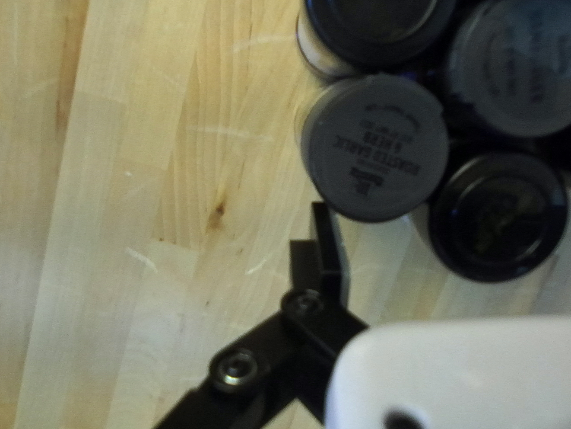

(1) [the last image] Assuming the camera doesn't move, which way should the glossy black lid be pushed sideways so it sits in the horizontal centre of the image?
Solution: left
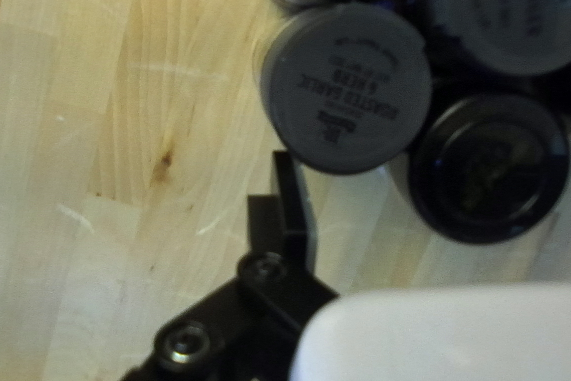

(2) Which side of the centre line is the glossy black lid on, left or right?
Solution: right
